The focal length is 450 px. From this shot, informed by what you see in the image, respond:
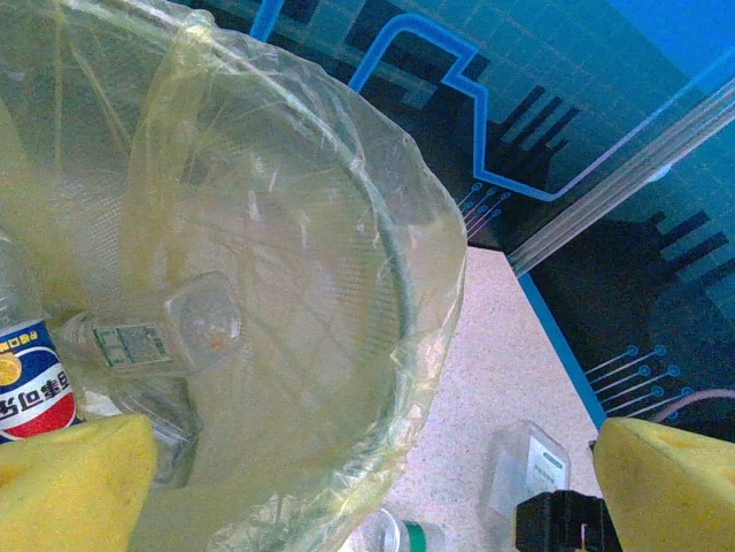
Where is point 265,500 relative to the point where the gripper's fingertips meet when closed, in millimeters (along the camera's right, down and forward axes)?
(-28, 26, 25)

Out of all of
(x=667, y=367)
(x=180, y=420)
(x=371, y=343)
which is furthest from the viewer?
(x=667, y=367)

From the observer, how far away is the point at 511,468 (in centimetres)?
57.1

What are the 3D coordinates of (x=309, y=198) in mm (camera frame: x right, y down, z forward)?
(-31, -41, 242)

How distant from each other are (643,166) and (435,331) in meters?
0.743

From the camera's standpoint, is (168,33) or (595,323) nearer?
(168,33)

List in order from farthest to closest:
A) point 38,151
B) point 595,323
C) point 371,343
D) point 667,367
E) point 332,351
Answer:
point 595,323 > point 667,367 > point 38,151 > point 332,351 > point 371,343

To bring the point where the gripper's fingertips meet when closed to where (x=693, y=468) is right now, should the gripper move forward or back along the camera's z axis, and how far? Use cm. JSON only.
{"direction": "back", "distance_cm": 2.5}

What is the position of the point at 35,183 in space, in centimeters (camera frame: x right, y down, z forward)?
(-19.6, -5.4, 26.1)

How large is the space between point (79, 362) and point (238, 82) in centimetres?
24.3

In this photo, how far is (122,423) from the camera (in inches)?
3.31

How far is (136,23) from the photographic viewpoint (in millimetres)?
216

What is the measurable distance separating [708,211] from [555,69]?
0.363m

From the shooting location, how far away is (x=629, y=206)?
0.780 metres

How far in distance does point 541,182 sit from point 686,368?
0.369 m

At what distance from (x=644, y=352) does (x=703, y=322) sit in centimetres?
9.9

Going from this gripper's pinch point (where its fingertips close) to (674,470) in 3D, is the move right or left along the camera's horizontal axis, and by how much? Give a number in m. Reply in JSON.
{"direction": "right", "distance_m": 0.047}

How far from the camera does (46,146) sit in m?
0.248

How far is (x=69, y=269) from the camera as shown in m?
0.315

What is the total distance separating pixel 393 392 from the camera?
0.160 meters

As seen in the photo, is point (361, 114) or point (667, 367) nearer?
point (361, 114)

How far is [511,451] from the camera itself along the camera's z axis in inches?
23.20

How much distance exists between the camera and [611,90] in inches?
23.79

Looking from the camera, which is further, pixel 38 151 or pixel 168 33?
pixel 38 151

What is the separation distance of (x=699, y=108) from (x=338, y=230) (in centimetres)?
72.8

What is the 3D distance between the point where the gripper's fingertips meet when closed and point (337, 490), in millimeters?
48

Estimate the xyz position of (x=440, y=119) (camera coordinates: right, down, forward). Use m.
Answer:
(0.092, -0.197, 0.562)
